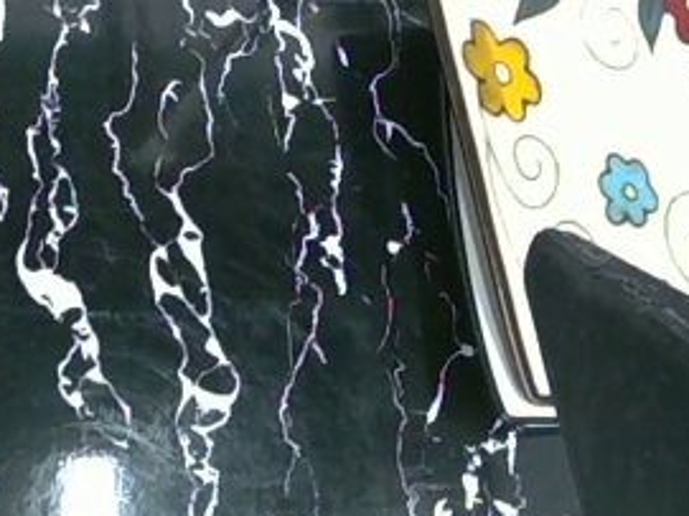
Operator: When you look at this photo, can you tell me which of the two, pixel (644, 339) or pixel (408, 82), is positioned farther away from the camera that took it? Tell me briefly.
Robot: The farther one is pixel (408, 82).
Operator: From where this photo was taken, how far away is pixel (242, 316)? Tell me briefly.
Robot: 42.7 centimetres or so.
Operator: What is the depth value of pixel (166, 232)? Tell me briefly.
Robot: That's 42.0 centimetres.
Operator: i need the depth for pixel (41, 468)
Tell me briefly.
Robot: It's about 37.9 centimetres away.
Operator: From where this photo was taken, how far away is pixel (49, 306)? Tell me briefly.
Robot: About 39.2 centimetres.
